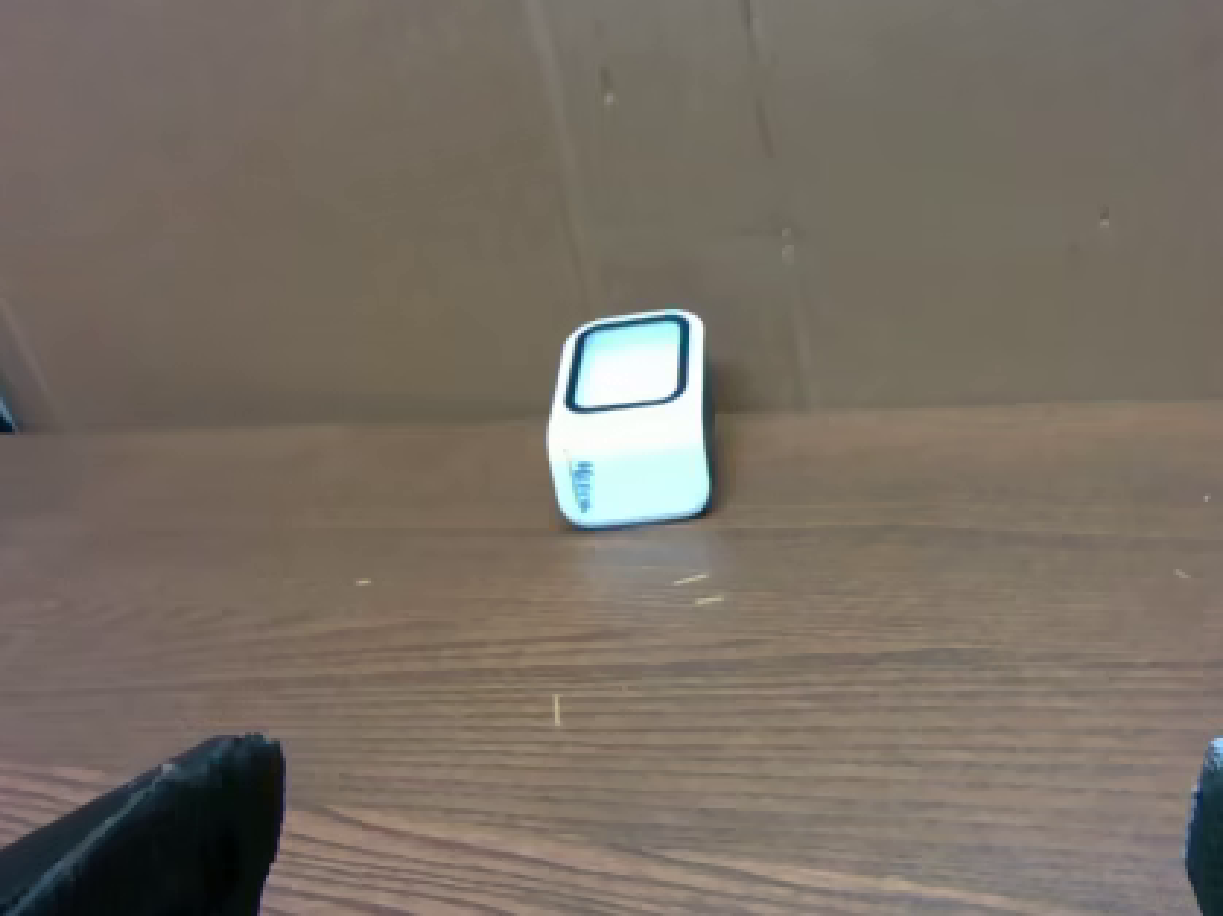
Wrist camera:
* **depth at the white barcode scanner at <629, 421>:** 0.532 m
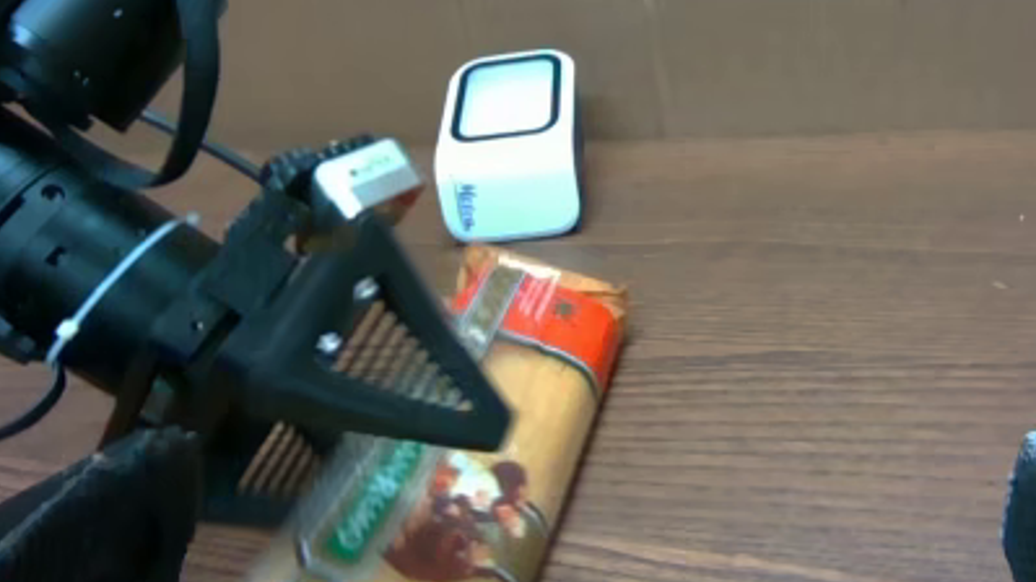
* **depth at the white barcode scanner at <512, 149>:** 0.531 m
